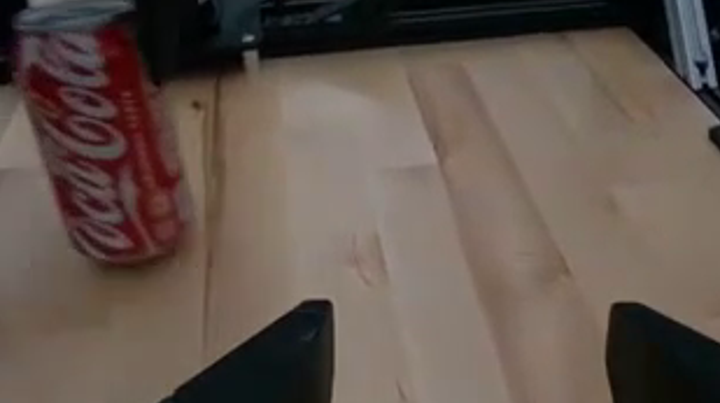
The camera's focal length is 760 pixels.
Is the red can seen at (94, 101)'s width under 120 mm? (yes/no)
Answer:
Yes
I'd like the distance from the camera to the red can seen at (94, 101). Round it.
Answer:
It's roughly 0.34 m from the lens.
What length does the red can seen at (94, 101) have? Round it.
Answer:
I'd put the red can seen at (94, 101) at 0.13 m.
